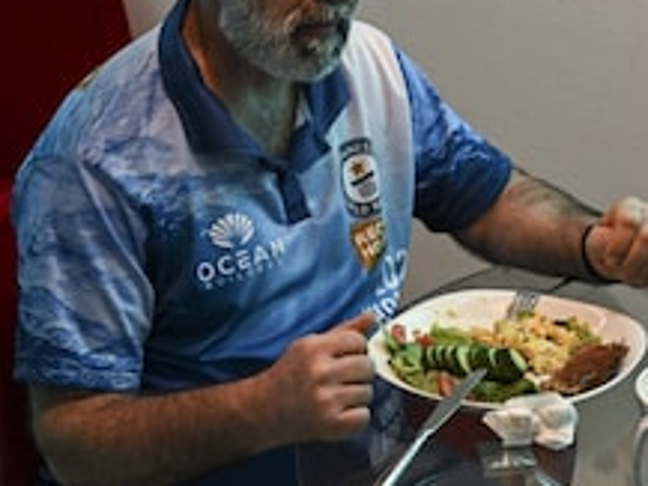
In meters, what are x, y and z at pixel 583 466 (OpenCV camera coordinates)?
(0.24, 0.21, 1.52)

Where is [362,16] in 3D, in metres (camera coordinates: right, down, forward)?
(0.07, -0.38, 2.78)

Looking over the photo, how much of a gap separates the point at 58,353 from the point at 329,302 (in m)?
0.34

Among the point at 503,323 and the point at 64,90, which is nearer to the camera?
the point at 503,323

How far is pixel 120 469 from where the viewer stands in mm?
1648

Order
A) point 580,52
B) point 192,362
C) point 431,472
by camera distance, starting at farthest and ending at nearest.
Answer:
point 580,52 > point 192,362 > point 431,472

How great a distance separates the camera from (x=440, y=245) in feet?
9.42

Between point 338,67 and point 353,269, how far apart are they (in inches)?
9.2

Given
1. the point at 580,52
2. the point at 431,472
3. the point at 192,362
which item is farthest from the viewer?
the point at 580,52

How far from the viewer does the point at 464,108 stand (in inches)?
109

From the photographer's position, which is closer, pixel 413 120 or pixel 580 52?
pixel 413 120

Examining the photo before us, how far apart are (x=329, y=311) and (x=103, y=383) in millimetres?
306

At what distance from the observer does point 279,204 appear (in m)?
1.79

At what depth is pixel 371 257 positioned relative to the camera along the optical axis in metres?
1.90

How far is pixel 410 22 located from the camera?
2.75m

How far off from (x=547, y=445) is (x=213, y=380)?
409 mm

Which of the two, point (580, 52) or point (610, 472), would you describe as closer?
point (610, 472)

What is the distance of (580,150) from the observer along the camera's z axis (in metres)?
2.69

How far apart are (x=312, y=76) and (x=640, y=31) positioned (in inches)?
36.6

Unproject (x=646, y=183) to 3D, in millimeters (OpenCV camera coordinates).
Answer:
(521, -96, 2648)

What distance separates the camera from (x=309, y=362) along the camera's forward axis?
1.53 m

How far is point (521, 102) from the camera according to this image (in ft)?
8.89

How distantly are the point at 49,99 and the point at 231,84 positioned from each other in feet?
3.95
